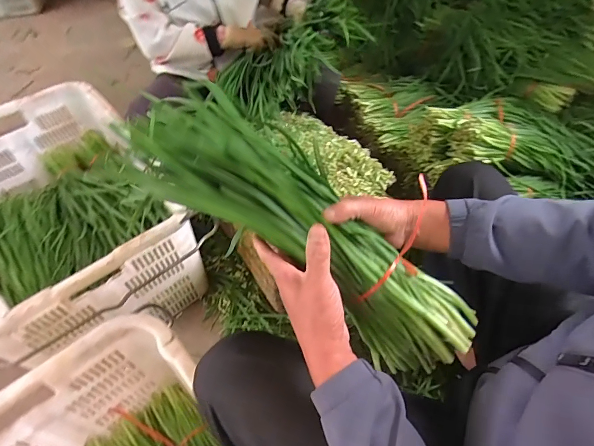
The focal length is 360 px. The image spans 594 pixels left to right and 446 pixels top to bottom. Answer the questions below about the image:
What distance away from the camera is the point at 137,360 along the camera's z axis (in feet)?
2.17

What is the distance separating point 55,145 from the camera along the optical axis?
106.8cm

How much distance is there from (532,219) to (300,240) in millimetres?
276

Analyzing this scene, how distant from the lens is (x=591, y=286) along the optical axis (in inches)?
16.48

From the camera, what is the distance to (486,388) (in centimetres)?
38.4

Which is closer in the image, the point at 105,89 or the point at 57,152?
the point at 57,152

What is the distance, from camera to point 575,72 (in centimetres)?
102.6

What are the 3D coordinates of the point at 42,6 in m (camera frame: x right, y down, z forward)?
(-1.347, -1.149, 1.930)

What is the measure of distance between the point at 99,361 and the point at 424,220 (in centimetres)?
55.5

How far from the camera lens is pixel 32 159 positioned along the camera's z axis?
105.1 centimetres

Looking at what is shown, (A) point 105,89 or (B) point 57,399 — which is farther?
(A) point 105,89

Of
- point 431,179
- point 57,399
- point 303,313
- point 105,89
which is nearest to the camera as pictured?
point 303,313

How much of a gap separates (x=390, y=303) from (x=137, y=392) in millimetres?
576

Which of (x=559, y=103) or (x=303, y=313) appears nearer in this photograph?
(x=303, y=313)

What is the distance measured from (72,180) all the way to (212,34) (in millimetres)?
547

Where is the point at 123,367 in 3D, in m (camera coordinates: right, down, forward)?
(-0.309, 0.256, 0.647)

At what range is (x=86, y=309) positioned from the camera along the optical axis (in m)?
0.71

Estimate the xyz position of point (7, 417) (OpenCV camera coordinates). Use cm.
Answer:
(-42.9, 28.8, 53.9)

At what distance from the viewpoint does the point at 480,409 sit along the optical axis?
0.39 meters

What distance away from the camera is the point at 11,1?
1.92 meters

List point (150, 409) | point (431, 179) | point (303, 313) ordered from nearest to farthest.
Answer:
point (303, 313) < point (150, 409) < point (431, 179)

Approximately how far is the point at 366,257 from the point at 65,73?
1.80 meters

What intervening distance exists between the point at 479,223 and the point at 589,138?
2.476 ft
